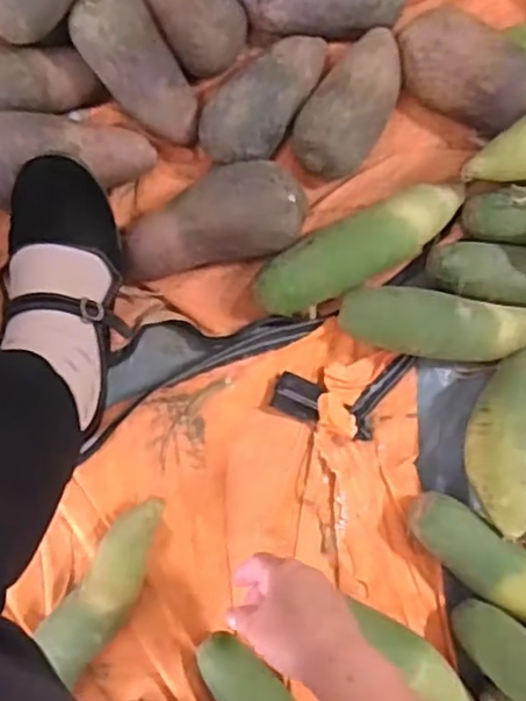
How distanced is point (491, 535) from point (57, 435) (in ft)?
1.34

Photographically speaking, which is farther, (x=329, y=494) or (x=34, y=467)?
(x=329, y=494)

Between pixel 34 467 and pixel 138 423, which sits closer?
pixel 34 467

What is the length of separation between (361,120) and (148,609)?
18.25 inches

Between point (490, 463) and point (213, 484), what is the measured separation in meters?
0.24

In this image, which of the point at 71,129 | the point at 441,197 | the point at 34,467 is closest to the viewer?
the point at 34,467

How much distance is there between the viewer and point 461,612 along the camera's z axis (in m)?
0.64

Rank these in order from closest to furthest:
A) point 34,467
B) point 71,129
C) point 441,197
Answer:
point 34,467
point 71,129
point 441,197

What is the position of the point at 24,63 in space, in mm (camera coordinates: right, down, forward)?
(-196, -235, 610)

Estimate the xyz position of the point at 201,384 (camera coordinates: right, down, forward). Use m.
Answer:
(-0.056, 0.031, 0.660)

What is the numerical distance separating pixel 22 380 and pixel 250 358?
0.969 ft

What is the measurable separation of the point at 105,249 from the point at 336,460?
281mm

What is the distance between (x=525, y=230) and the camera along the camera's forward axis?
0.70m

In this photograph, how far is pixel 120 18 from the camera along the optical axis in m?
0.58

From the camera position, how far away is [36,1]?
0.56 m

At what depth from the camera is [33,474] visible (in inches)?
14.50

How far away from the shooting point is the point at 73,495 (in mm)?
609

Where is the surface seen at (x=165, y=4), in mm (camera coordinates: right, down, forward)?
(-81, -285, 622)

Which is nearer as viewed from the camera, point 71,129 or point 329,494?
point 71,129

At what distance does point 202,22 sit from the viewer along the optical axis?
0.63 meters

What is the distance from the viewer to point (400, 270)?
0.71 m

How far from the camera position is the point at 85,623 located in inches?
21.96

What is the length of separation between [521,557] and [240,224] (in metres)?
0.38
